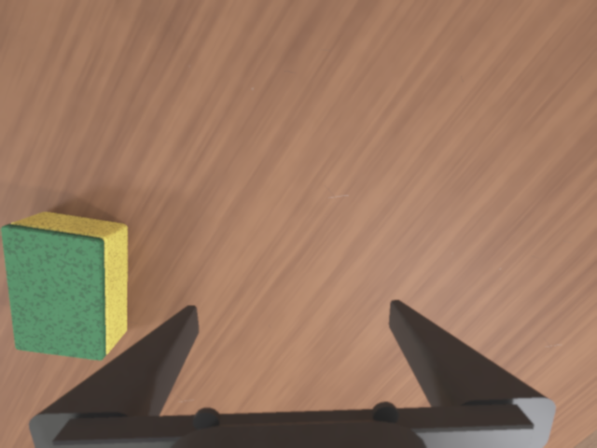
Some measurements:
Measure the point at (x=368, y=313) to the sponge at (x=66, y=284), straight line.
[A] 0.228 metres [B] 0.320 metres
A
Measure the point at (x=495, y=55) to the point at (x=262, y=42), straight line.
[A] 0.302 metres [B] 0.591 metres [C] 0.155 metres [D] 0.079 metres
C
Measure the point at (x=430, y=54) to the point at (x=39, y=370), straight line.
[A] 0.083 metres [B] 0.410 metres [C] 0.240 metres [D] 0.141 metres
B
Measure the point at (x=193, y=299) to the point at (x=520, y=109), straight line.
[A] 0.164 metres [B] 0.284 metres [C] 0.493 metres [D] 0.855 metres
B
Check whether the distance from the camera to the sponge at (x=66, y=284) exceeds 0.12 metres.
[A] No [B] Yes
B
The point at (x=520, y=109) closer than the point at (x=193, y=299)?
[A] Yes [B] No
A
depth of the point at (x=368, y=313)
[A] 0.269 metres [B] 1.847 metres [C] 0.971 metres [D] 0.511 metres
A
